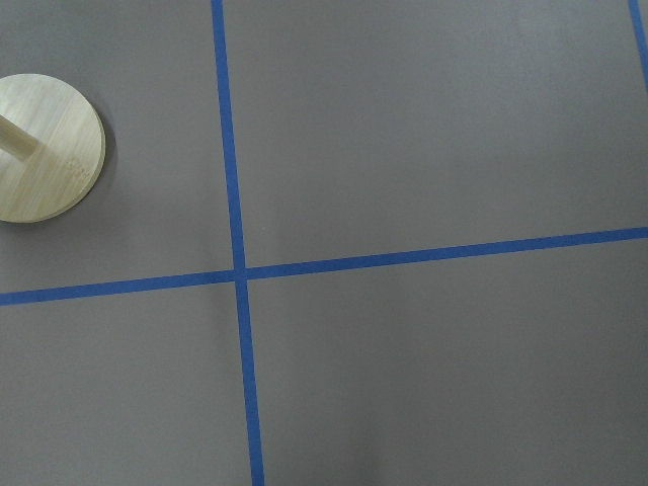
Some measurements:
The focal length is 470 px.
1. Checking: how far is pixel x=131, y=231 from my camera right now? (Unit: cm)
39.2
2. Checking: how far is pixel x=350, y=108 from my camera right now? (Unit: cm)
41.7
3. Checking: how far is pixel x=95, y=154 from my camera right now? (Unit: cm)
38.6
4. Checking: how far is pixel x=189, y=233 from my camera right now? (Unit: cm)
39.5
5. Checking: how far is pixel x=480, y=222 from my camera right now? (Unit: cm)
41.1
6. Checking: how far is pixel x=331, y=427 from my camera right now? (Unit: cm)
38.3
